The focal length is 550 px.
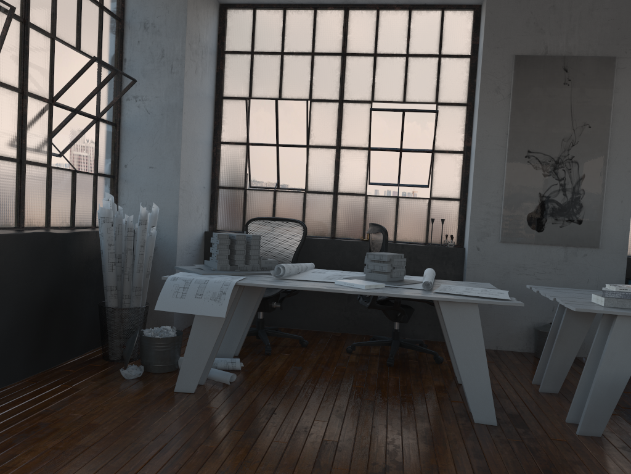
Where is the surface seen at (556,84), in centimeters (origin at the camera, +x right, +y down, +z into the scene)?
(210, -146, 476)

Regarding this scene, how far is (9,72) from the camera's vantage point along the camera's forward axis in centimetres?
345

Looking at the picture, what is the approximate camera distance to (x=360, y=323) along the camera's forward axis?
5.28m

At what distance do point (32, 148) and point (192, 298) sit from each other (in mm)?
1690

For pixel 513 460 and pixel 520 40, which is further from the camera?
pixel 520 40

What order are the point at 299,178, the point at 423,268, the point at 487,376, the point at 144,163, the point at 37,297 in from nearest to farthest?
the point at 487,376 < the point at 37,297 < the point at 144,163 < the point at 423,268 < the point at 299,178

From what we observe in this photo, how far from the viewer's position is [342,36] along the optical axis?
532 cm

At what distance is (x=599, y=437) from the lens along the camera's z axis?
2943 mm

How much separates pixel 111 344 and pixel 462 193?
11.1 ft

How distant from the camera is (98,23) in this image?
440 cm

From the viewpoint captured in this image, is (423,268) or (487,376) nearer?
(487,376)

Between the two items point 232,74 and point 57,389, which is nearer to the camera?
point 57,389

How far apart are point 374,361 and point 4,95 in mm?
3148

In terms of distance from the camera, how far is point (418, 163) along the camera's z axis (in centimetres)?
539

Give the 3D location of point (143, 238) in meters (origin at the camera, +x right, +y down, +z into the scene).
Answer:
(-1.20, -0.10, 3.81)

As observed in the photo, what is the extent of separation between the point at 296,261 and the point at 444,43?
253cm

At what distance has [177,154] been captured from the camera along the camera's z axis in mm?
4736

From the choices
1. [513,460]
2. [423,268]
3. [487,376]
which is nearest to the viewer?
[513,460]

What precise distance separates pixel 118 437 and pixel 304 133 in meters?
3.56

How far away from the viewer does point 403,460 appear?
8.29 feet

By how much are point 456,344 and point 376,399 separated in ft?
2.14

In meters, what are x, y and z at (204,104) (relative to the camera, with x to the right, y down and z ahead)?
(-1.06, -1.41, 5.21)

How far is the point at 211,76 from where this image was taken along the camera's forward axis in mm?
5347
